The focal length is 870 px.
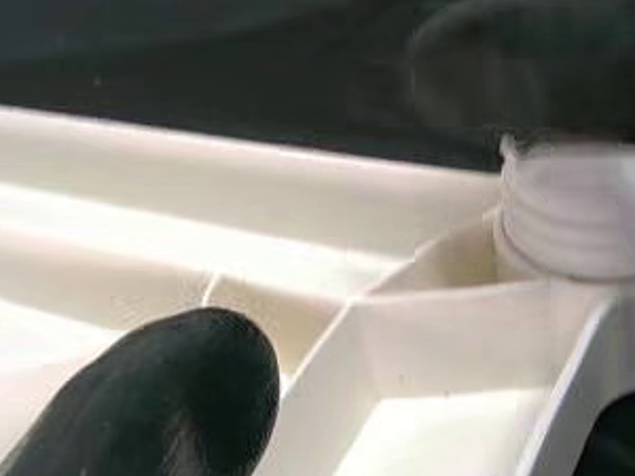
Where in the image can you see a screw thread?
(612, 199)

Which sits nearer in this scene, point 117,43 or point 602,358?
point 602,358

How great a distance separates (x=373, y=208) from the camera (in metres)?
0.218

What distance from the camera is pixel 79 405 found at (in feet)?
0.244

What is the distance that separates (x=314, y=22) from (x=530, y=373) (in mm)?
262

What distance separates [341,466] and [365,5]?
0.924ft

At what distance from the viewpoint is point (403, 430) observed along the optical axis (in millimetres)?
182

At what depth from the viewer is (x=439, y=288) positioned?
0.197 metres

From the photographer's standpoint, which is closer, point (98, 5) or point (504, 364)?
point (504, 364)

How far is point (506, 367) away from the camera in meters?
0.180

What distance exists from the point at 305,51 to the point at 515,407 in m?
0.236

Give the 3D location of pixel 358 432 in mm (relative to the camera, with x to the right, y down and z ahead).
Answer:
(9, 42, 183)

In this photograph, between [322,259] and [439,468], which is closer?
[439,468]

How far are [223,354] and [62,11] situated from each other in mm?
413

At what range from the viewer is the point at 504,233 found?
18.4 cm

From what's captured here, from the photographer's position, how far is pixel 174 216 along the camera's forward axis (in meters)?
0.248

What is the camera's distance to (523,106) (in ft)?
0.458

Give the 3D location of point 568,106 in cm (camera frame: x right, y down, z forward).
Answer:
(4.0, -2.1, 13.6)
